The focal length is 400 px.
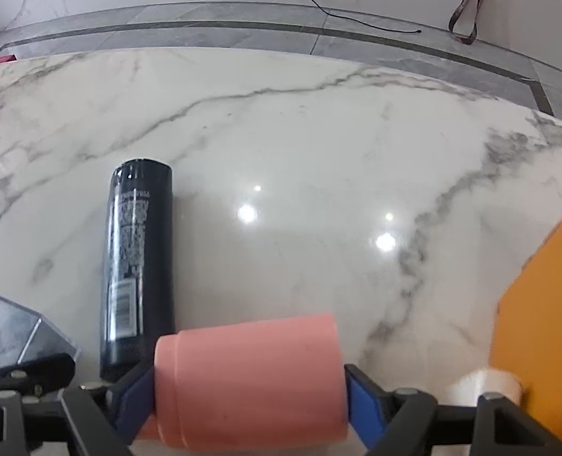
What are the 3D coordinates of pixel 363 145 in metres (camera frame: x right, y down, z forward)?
(0.059, -0.060, 0.280)

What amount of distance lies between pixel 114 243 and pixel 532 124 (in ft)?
1.163

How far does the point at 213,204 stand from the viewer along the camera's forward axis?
0.249 meters

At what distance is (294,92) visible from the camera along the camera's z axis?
32.0 centimetres

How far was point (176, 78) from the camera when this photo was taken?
343 mm

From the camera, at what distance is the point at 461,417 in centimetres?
8.9

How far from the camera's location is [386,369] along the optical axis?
0.185 m

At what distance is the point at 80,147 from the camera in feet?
0.959

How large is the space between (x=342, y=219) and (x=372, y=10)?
135.8cm

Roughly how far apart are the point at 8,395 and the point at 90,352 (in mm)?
122

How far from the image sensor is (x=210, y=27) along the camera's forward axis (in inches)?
50.01

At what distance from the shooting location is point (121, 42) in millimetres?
1270

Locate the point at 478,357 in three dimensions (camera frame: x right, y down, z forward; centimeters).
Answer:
(10.7, 6.6, 18.6)

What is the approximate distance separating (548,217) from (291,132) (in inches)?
7.92

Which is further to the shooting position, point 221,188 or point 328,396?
point 221,188

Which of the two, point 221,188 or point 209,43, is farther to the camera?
point 209,43

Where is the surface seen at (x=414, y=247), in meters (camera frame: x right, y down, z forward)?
(0.079, 0.010, 0.227)

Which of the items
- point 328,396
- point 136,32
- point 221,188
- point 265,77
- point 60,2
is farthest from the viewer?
point 60,2

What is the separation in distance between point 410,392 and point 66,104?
1.242 ft

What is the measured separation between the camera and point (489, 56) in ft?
3.847

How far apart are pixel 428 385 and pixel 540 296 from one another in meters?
0.071

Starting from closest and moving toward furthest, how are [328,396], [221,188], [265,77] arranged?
[328,396] < [221,188] < [265,77]

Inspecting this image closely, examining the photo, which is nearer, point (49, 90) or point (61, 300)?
point (61, 300)
